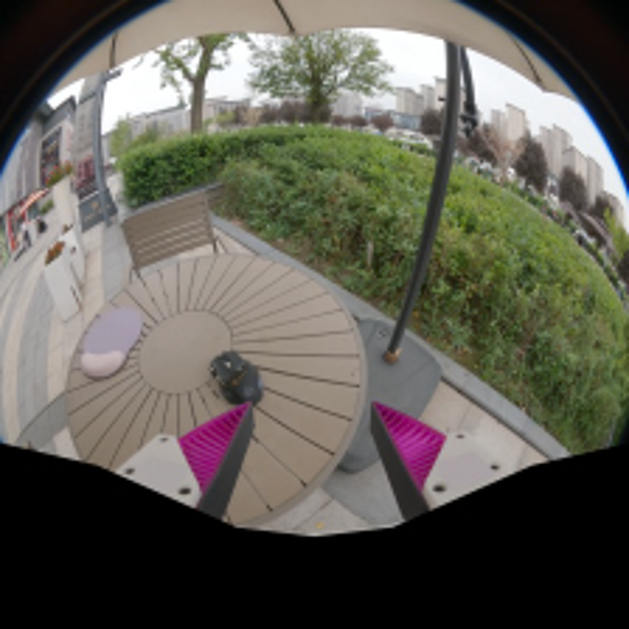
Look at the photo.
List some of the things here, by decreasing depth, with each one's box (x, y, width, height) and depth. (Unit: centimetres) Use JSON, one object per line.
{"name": "gray umbrella base", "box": [337, 317, 104, 158], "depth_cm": 120.1}
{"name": "wooden slat chair", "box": [121, 185, 104, 93], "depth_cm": 108.6}
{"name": "black umbrella pole", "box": [385, 42, 76, 320], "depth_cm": 74.7}

